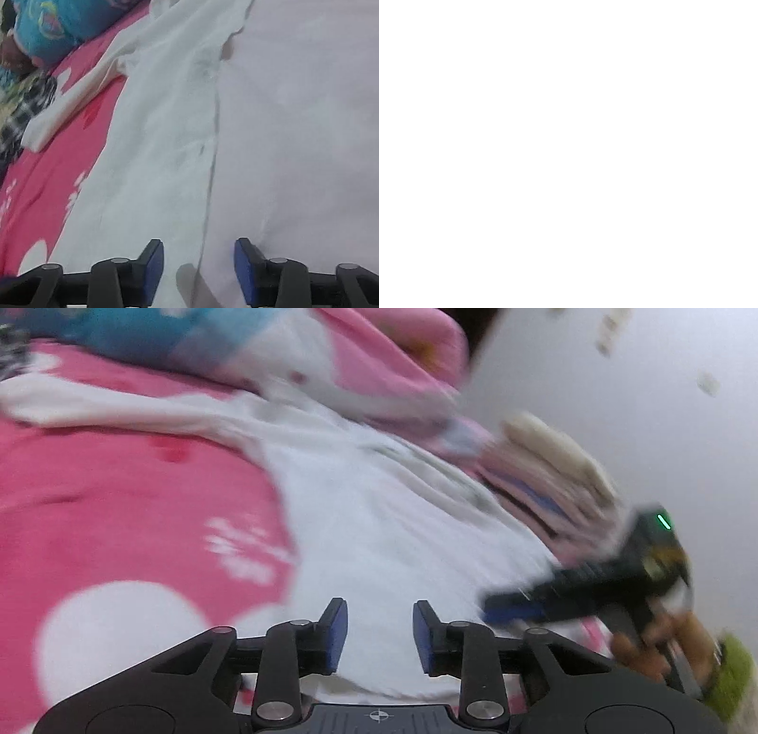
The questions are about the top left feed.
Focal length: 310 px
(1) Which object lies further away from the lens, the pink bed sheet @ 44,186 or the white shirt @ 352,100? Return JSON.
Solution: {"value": "pink bed sheet"}
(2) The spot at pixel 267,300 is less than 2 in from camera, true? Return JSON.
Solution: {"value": false}
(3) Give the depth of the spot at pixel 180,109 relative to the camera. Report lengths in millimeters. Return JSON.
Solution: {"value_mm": 262}
